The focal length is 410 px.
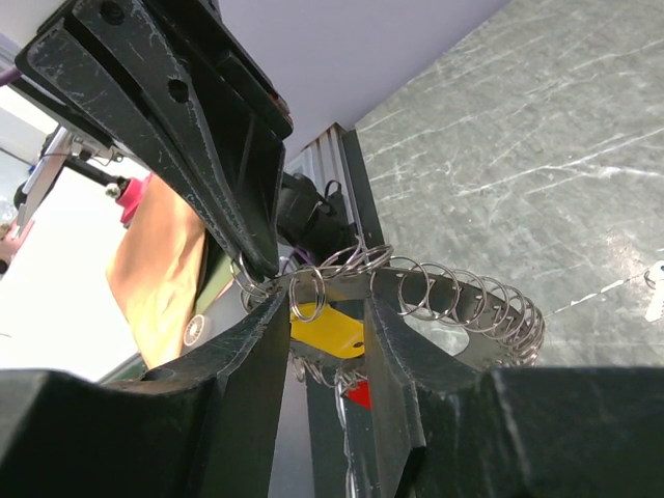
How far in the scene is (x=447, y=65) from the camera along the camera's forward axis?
26.50 inches

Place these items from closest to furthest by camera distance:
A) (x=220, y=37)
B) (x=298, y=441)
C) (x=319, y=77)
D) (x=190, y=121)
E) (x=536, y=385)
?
1. (x=536, y=385)
2. (x=190, y=121)
3. (x=220, y=37)
4. (x=298, y=441)
5. (x=319, y=77)

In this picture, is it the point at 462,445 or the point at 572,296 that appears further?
the point at 572,296

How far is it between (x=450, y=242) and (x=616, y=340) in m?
0.204

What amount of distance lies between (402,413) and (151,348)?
82.6 centimetres

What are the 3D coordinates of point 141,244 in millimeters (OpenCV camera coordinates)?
(-479, -6, 982)

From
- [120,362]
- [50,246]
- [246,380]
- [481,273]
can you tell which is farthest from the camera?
[50,246]

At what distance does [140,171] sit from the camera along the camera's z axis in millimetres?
1437

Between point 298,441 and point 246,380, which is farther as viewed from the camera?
point 298,441

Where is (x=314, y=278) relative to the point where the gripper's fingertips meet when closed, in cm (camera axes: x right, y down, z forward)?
(-0.5, -0.5, 2.4)

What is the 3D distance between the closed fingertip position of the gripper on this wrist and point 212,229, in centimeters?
5.7

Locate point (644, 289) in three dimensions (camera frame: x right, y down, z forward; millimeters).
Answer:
(256, 36, 338)

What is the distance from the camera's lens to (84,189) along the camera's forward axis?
1.615m

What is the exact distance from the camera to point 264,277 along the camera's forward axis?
0.565 feet

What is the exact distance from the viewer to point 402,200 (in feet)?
1.930

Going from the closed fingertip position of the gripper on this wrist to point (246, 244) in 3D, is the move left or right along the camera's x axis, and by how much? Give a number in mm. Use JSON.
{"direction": "left", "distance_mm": 33}

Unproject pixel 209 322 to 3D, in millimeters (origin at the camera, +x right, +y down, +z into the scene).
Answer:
(-242, 139, 755)

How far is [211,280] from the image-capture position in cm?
83.2

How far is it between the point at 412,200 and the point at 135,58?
1.498 ft

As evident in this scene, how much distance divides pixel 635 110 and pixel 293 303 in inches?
17.41

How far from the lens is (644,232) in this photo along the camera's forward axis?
35.9 cm

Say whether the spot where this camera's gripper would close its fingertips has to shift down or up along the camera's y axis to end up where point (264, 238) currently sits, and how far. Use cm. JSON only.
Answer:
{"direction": "up", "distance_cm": 2.2}

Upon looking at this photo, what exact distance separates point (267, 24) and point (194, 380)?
28.08 inches

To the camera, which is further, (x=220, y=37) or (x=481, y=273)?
(x=481, y=273)

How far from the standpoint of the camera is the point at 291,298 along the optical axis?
17.4 centimetres

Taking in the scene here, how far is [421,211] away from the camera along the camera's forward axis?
55.3 cm
